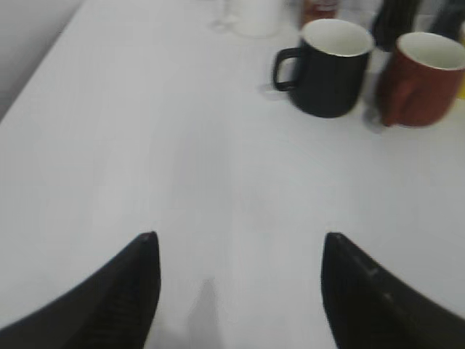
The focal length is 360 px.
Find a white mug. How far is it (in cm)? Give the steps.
Location: (256, 18)
Endpoints: (218, 18), (282, 18)
Size in the image = 282 - 218 = 64 px
Real size ~ 10.3 cm
Distance from the camera = focal length * real size / size in the image = 360 * 10.3 / 64 = 57.9 cm
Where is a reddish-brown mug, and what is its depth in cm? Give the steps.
Location: (418, 85)
Endpoints: (405, 124), (436, 35)
Size in the image = sqrt((436 - 405)**2 + (124 - 35)**2) = 94 px
Real size ~ 11.1 cm
Distance from the camera = focal length * real size / size in the image = 360 * 11.1 / 94 = 42.5 cm
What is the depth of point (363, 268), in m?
0.091
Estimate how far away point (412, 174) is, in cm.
38.8
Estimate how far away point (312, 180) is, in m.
0.375
